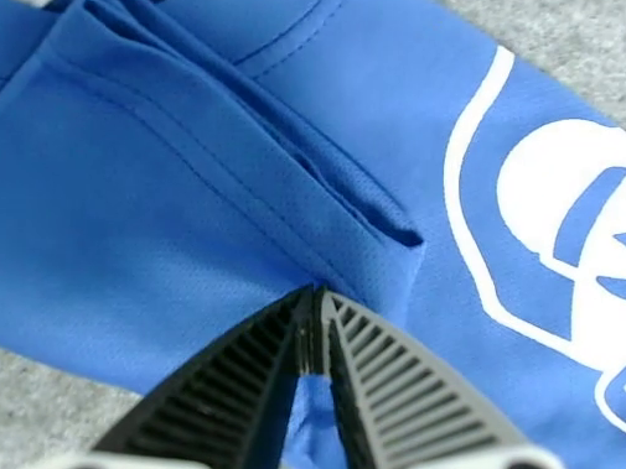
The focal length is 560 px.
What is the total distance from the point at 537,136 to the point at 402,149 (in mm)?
39

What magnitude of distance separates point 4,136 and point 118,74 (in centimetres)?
2.9

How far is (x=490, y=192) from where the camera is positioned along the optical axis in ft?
0.516

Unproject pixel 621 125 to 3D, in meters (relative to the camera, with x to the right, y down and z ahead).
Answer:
(0.090, -0.032, 0.159)

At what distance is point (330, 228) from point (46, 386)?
89mm

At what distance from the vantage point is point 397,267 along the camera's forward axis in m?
0.138

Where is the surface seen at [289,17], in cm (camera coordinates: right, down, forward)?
(-0.6, -5.3, 13.6)

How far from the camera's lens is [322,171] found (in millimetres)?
144

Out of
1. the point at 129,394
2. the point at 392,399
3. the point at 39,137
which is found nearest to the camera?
the point at 392,399

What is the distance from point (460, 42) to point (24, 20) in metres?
0.105

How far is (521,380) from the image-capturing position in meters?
0.161

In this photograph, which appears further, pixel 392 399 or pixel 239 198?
pixel 239 198

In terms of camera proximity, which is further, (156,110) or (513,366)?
(513,366)

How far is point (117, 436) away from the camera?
8.4 centimetres

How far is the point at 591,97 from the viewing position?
159 mm

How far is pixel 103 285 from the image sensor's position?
0.130 metres

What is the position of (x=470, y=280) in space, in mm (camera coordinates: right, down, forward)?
(45, 13, 158)

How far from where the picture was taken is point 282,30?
0.450 ft

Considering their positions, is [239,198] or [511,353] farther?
[511,353]

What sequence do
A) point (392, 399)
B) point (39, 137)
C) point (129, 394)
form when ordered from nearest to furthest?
point (392, 399), point (39, 137), point (129, 394)

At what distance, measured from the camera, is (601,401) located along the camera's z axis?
163 mm

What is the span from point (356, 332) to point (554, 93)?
0.091 metres

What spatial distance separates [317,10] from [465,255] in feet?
0.254
